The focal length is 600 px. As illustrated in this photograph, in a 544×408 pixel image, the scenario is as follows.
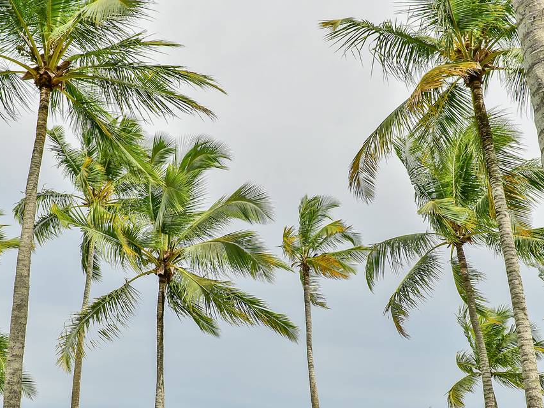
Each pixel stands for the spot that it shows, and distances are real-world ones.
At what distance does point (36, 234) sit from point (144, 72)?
1077 cm

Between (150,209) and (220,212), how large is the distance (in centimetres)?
182

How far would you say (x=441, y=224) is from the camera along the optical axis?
15120 mm

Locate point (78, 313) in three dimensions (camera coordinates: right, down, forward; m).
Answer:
(-4.27, 2.43, 13.36)

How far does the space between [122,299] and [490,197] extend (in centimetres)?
842

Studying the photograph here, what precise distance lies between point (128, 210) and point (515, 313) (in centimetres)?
1039

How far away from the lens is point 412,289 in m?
16.9

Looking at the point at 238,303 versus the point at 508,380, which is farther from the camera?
the point at 508,380

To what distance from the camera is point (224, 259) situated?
44.5 ft

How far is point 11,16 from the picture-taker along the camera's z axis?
33.3 feet

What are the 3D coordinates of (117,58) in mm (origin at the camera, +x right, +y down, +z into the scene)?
(-2819, -2661, 11038)

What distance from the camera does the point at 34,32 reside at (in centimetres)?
1035

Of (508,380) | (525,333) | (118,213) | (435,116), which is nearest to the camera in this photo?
(525,333)

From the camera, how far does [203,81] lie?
10992 mm

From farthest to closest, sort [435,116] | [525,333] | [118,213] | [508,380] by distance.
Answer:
[508,380]
[118,213]
[435,116]
[525,333]

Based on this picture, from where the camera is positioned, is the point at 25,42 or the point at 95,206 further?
the point at 95,206

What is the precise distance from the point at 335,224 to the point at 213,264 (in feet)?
28.6

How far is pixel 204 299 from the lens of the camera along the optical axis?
13.8 metres

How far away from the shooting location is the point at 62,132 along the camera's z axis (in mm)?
20340

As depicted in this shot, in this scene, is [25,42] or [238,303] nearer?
[25,42]

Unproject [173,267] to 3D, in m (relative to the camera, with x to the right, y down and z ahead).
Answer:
(-2.43, 1.57, 14.93)

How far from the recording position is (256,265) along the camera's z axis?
1350 cm

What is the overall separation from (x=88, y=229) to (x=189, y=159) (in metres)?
3.63
